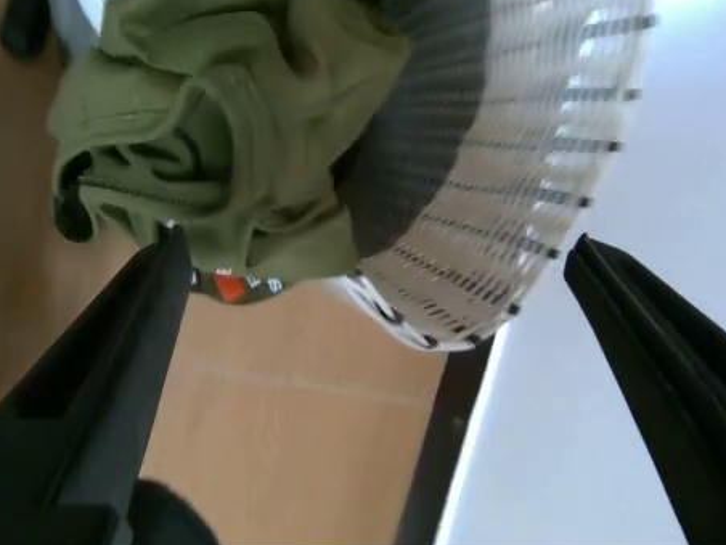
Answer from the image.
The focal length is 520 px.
> Can you tell me which is farther away, point column 527, row 163 or point column 705, row 241? Tell me briefly.
Point column 705, row 241.
> Roughly how far is point column 527, row 163 from point column 598, row 531 in the actual scene? Answer in a sentence.
They're about 0.486 metres apart.
> Depth to point column 654, row 163, please. Answer in a sentence.
It's roughly 0.686 metres from the lens.
